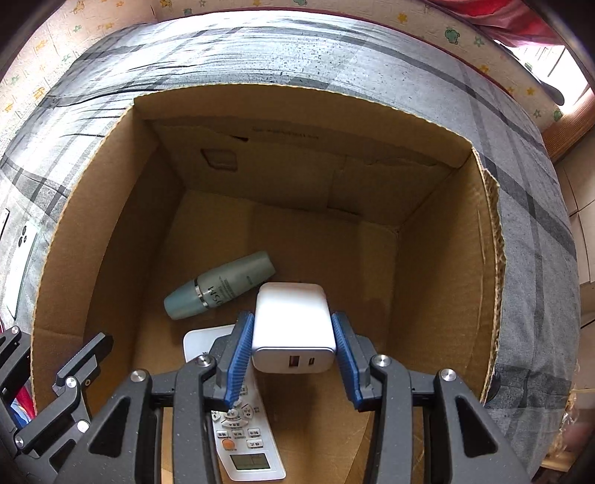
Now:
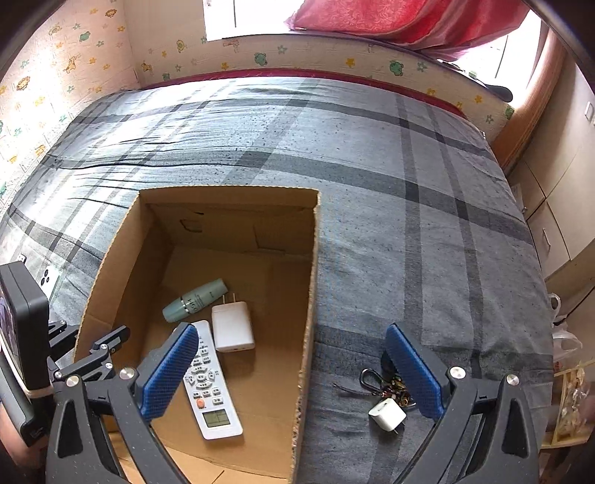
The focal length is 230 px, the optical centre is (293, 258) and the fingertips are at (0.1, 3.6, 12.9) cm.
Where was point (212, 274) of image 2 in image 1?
[249, 244]
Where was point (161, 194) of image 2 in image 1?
[172, 100]
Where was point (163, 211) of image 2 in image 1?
[173, 134]
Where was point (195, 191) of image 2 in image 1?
[231, 95]
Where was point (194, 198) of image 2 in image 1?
[229, 109]
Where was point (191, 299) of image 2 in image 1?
[213, 287]
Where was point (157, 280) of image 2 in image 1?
[155, 250]
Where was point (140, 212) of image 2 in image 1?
[133, 130]
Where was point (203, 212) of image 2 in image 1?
[245, 137]
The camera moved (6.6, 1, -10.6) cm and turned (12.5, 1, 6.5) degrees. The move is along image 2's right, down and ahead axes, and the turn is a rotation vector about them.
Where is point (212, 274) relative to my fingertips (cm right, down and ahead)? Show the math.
In image 1: (249, 244)
Lens distortion: too large to triangulate
Depth by eye ≈ 29.0 cm
Right of the camera ≈ -10.7 cm
Down from the camera ≈ 2.2 cm
Offset = (right, down, depth) - fingertips = (-10.7, 2.2, 29.0) - (0.1, 3.6, 12.9) = (-10.8, -1.4, 16.1) cm
Would the fingertips close on that exact spot? no
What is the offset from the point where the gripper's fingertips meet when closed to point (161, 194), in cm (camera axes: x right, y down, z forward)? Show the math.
In image 1: (172, 100)
Lens distortion: too large to triangulate
Depth by eye ≈ 22.4 cm
Right of the camera ≈ -15.0 cm
Down from the camera ≈ -7.3 cm
Offset = (right, down, depth) - fingertips = (-15.0, -7.3, 22.4) - (0.1, 3.6, 12.9) = (-15.1, -10.9, 9.5) cm
Would the fingertips close on that exact spot? no
